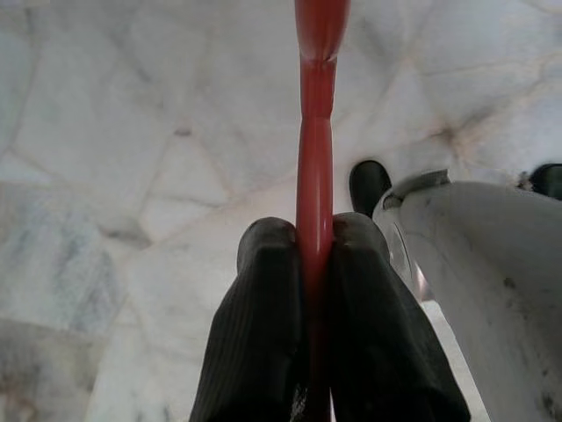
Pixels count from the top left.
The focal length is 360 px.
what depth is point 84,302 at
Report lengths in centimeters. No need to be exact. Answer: 75
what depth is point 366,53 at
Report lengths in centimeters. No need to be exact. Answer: 58
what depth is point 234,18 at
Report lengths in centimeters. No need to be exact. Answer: 60
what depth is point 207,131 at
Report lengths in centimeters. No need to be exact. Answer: 64
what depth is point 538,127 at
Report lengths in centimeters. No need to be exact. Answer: 56
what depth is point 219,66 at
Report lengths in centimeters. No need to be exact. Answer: 62
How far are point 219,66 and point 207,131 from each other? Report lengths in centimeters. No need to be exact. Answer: 11
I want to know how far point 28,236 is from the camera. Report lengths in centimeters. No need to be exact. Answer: 75
